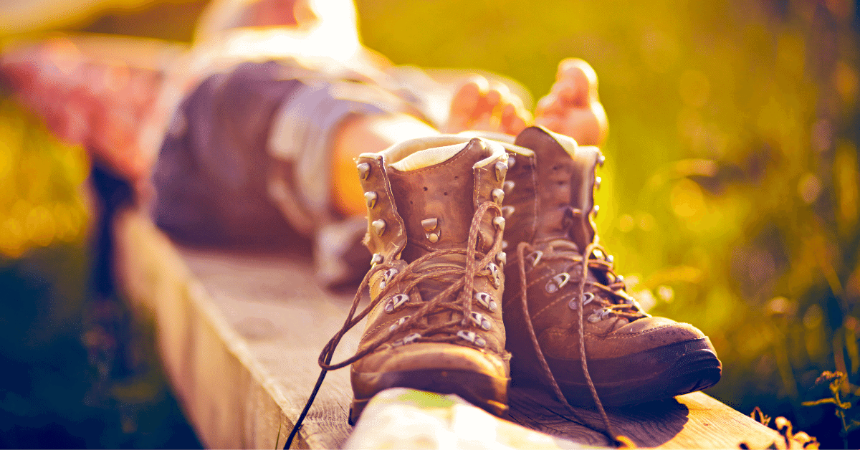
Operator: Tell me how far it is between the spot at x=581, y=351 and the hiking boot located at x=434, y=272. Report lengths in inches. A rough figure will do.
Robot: Estimated: 5 inches.
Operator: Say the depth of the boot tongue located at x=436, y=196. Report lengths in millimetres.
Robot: Somewhere near 590 millimetres.
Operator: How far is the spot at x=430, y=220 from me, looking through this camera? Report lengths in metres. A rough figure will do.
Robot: Depth: 0.59 metres.
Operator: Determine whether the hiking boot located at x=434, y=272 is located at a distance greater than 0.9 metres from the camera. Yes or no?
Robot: no
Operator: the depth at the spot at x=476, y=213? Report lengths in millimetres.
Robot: Around 585 millimetres.
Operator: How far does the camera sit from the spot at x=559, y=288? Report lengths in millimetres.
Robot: 624 millimetres.
